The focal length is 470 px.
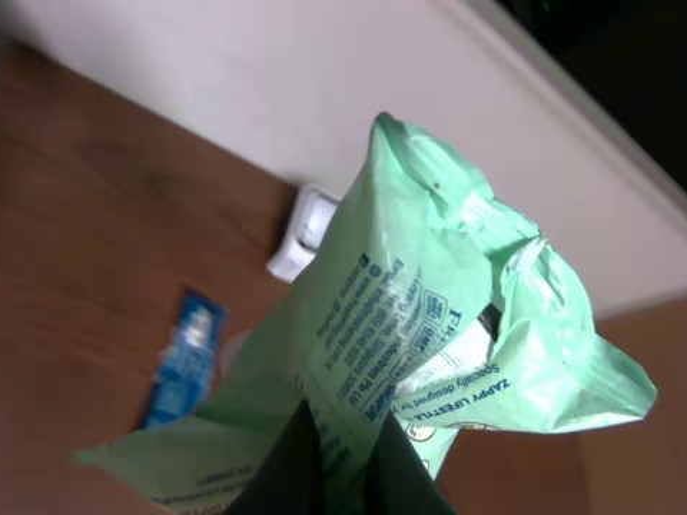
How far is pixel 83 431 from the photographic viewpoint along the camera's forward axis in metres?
0.46

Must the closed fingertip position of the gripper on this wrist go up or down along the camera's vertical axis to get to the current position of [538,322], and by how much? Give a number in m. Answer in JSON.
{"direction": "up", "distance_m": 0.021}

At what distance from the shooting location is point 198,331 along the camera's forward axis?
56.8 centimetres

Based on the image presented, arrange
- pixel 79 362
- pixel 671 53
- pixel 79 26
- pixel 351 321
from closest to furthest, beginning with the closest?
pixel 351 321, pixel 79 362, pixel 79 26, pixel 671 53

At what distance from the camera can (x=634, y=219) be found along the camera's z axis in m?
0.76

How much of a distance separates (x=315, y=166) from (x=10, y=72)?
39.8 centimetres

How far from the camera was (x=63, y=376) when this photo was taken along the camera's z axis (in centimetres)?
46.4

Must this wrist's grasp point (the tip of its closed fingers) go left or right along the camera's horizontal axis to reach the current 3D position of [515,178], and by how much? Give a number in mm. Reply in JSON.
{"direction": "right", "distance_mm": 260}

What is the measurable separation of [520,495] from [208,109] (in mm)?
822

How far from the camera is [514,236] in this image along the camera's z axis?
0.296 feet

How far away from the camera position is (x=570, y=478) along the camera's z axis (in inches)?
36.96

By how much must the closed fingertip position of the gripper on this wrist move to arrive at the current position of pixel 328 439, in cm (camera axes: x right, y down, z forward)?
(0.0, -0.2, -1.4)

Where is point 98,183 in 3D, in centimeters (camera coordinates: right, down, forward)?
(-29.7, -8.9, 55.5)

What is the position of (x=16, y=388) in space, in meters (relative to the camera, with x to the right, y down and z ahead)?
(-0.314, 0.126, 0.437)

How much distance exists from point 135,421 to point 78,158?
0.32 m

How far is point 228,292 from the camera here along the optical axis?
613mm

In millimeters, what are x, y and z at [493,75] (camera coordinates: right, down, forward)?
(175, -214, 545)

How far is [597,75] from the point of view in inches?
24.70

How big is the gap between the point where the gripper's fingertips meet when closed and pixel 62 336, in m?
0.48

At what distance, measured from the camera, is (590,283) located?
0.96 metres

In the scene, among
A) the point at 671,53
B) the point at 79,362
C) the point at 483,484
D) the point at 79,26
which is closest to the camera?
the point at 79,362

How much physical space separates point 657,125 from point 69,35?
0.80m

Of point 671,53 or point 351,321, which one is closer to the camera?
point 351,321

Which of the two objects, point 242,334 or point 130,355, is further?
point 242,334

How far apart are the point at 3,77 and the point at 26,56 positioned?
0.147ft

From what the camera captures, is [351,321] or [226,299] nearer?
[351,321]

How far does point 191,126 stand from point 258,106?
0.369ft
